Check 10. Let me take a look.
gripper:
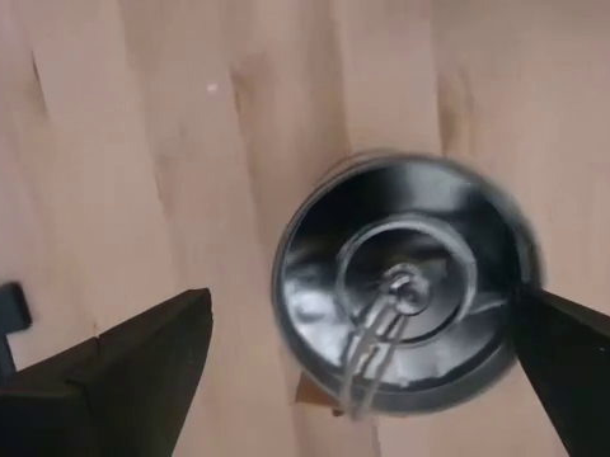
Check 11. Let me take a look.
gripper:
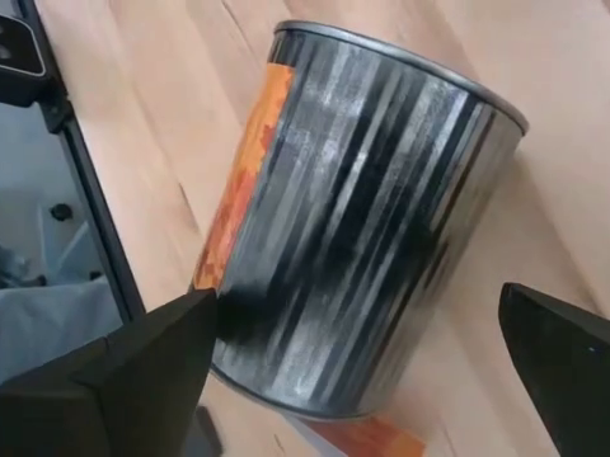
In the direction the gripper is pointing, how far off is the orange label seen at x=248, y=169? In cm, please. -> About 0.8 cm.
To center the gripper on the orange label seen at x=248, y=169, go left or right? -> Left.
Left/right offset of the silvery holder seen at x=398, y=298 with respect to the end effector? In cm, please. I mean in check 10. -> Right by 1.0 cm.
